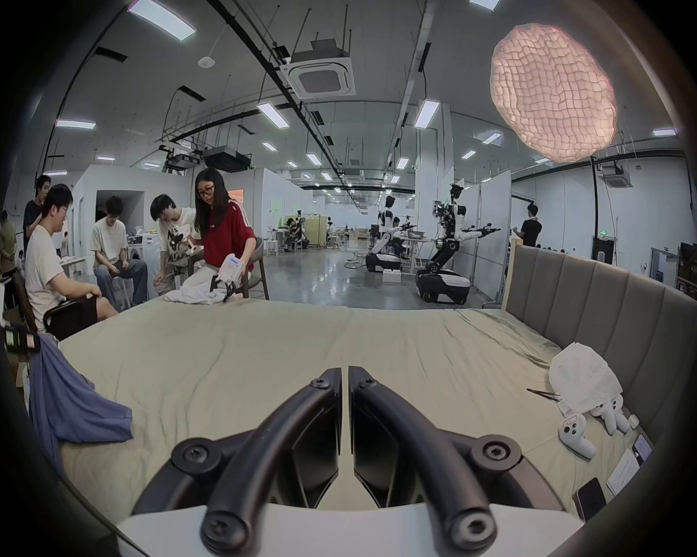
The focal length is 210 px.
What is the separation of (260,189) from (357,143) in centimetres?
386.0

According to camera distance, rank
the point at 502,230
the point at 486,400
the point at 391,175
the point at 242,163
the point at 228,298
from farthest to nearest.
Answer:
the point at 391,175 > the point at 242,163 > the point at 502,230 > the point at 228,298 > the point at 486,400

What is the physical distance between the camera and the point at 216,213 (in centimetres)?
115.2

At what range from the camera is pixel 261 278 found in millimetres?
1688

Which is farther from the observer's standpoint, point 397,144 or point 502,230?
point 397,144

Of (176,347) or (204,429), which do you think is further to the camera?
(176,347)

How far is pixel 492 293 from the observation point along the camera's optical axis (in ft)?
7.939

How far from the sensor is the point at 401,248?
4.932 metres

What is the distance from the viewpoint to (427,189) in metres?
5.354

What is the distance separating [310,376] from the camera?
47.7cm

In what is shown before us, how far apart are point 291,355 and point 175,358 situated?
0.365 meters

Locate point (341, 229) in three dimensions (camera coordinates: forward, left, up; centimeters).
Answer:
(731.0, 24.2, 177.5)

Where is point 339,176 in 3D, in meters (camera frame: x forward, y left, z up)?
(7.146, 0.321, 3.817)

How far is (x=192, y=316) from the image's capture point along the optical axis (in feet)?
2.371

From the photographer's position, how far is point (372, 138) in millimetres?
6293

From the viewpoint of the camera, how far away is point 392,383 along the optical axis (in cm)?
45.8

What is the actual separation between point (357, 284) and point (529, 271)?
8.819ft

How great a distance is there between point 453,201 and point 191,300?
2850 millimetres

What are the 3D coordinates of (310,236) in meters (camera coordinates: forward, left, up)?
(7.189, 1.340, 1.496)

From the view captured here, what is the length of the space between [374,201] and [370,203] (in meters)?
0.160

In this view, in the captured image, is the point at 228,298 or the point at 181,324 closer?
the point at 181,324

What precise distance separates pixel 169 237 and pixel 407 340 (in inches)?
82.29

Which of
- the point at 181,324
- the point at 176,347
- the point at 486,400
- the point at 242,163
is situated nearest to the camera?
the point at 486,400
